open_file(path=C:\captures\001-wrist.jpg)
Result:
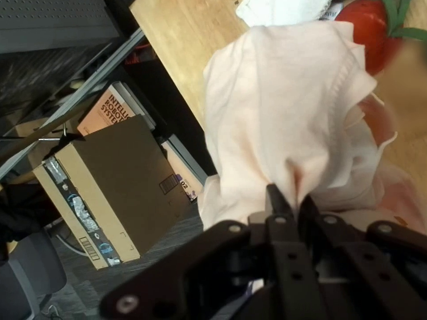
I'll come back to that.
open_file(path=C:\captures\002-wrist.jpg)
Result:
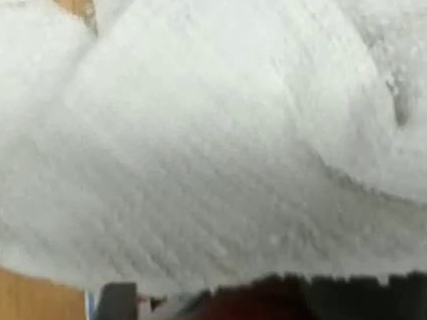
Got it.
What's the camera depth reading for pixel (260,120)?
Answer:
0.192 m.
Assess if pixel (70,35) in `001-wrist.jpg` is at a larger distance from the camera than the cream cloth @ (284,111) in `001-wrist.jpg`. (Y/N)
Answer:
Y
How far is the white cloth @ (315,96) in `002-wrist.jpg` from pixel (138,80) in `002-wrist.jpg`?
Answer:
Around 0.048 m, point to point.
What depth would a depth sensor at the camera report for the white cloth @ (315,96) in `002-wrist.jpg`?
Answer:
That's 0.189 m.
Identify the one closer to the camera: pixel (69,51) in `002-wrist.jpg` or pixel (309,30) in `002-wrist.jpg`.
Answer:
I'd say pixel (309,30) in `002-wrist.jpg`.
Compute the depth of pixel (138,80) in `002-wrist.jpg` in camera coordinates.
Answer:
The camera is 0.200 m from pixel (138,80) in `002-wrist.jpg`.
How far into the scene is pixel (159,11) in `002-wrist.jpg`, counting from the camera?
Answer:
The depth is 0.200 m.
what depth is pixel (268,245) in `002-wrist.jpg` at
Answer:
Close to 0.184 m.
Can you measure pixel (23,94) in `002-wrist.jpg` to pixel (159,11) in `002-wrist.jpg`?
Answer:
Looks like 0.057 m.
